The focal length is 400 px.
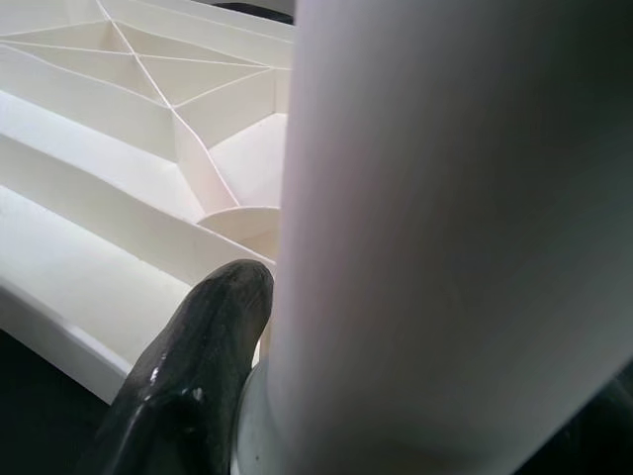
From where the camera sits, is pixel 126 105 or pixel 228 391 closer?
pixel 228 391

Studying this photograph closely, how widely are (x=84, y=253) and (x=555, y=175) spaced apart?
0.512ft

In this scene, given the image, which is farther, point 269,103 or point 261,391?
point 269,103

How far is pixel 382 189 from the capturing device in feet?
0.18

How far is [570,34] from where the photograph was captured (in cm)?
4.3

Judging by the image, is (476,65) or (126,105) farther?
(126,105)

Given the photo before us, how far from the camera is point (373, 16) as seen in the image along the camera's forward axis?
0.187ft

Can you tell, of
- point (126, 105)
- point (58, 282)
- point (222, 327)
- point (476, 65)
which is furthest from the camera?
point (126, 105)

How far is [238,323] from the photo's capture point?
0.07 m

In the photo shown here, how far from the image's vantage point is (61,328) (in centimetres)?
10.8

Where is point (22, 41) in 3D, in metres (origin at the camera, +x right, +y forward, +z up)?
(-0.201, 0.273, 0.131)

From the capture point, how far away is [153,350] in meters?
0.06

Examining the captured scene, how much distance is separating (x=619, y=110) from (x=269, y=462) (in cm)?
6.9

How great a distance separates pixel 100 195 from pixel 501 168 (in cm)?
14.3

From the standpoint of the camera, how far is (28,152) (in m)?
0.16

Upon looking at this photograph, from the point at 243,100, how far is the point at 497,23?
0.21 m

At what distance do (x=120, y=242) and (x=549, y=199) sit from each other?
148mm

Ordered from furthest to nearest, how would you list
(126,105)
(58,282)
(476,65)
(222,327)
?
1. (126,105)
2. (58,282)
3. (222,327)
4. (476,65)

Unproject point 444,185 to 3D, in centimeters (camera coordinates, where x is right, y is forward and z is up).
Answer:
(1.7, 5.1, 0.6)

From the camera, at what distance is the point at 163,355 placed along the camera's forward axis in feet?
0.20

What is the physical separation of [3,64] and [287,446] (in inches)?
10.30

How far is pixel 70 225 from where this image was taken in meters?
0.16

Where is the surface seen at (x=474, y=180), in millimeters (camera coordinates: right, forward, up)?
(20, 50, 7)
